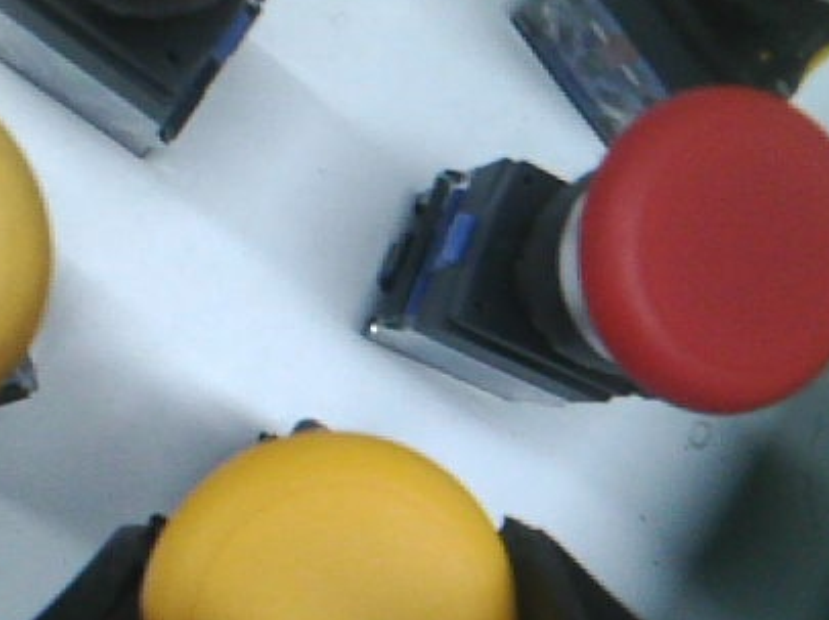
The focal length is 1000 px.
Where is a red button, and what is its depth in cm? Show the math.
Pixel: (725, 215)
Edge pixels: (726, 89), (726, 412)
Apparent span = 412 - 89 = 323 px
Real span: about 3.7 cm
Distance from the camera = focal length * real span / apparent span = 1000 * 3.7 / 323 = 11.5 cm
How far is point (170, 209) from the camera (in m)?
0.172
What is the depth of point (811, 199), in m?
0.119
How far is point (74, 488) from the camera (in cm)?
16.7
